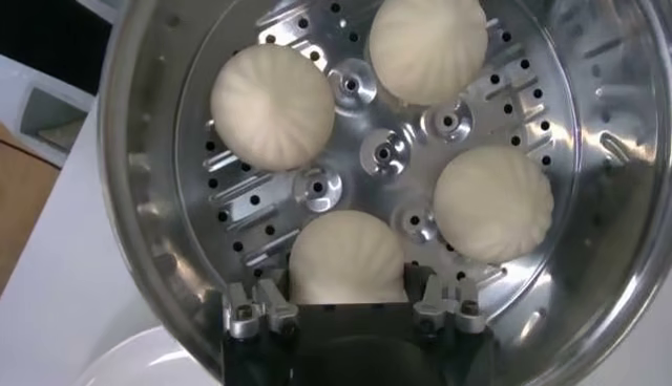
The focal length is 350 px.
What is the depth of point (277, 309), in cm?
14.8
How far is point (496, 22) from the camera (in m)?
0.242
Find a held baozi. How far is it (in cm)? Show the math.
Location: (347, 257)
Edges: (290, 258), (403, 256)
Apparent size = √((403 - 290)² + (258 - 256)²) = 113 px
Real size ≈ 7.8 cm
Distance = focal length · real size / apparent size = 350 · 7.8 / 113 = 24.2 cm
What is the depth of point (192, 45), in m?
0.215
